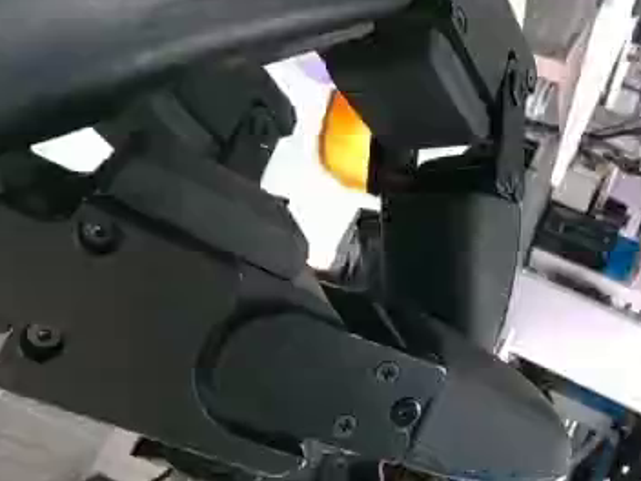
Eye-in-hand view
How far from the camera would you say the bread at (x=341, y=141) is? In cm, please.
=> 43.3 centimetres
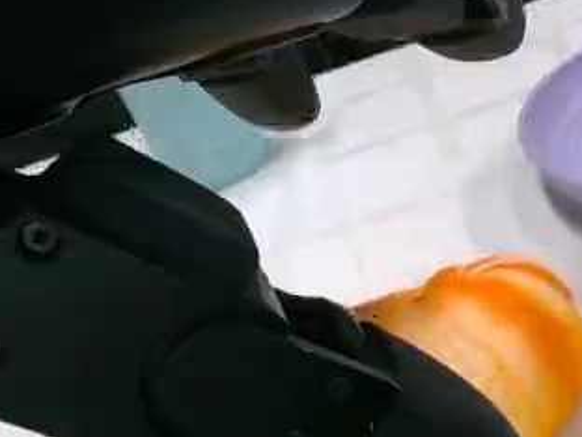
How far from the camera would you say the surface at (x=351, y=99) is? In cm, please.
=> 49.7 centimetres
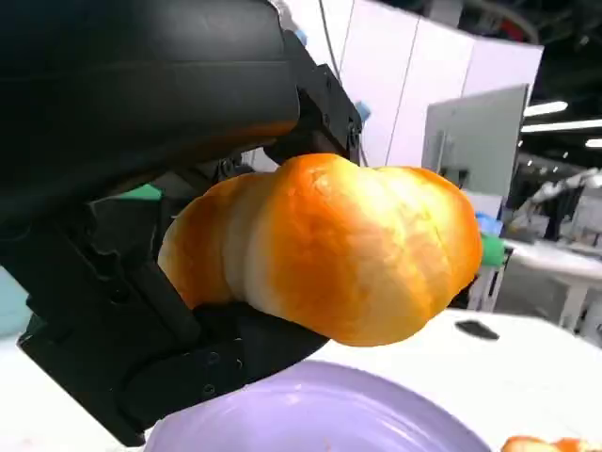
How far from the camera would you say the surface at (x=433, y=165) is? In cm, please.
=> 147.1 centimetres
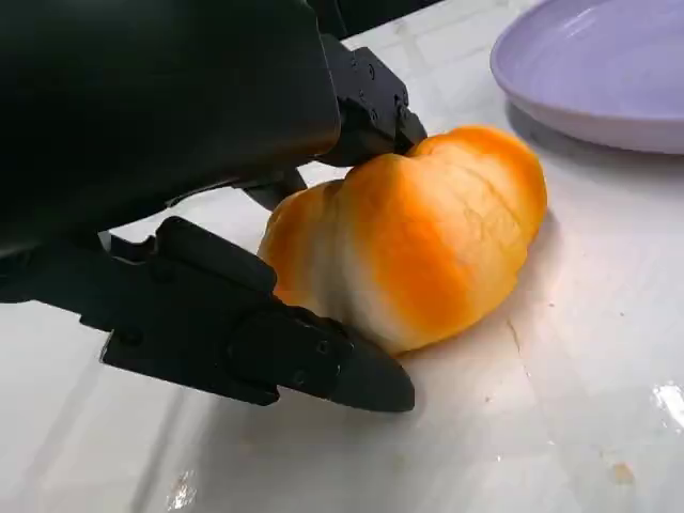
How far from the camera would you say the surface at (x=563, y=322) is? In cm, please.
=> 12.7 centimetres
